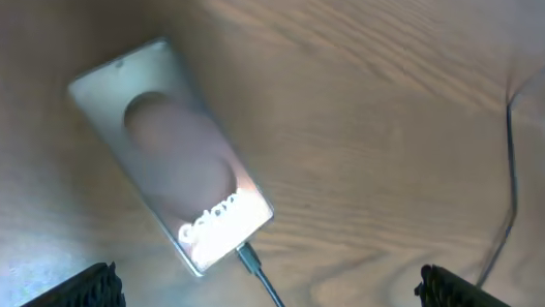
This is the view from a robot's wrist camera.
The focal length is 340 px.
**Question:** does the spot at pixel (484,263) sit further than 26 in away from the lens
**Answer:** No

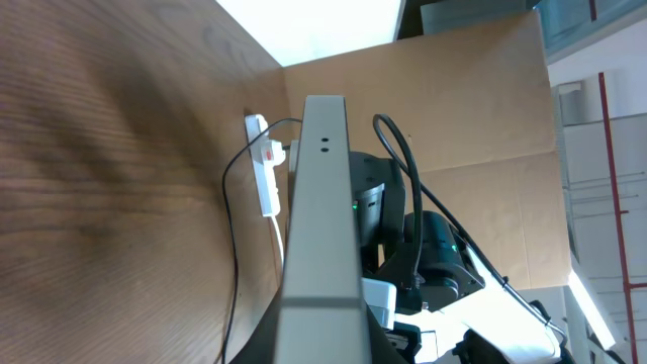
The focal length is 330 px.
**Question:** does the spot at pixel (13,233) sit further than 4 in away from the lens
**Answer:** Yes

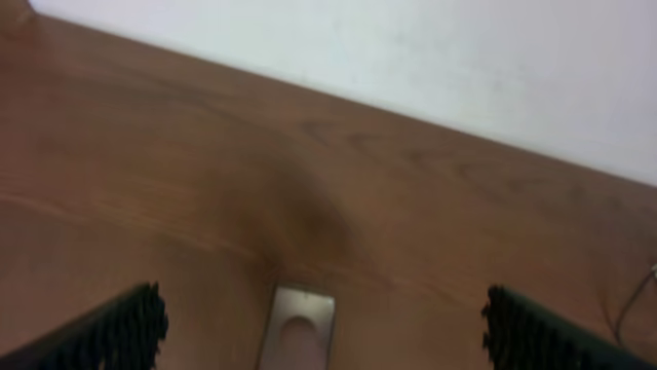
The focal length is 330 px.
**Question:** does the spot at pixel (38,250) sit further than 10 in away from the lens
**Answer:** Yes

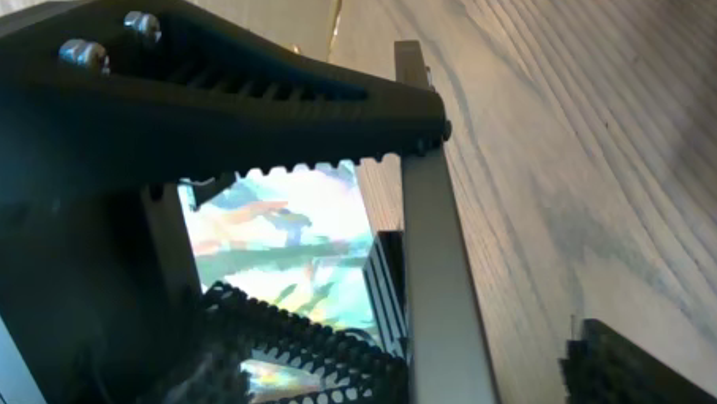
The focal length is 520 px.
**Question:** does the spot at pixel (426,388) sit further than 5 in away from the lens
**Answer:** No

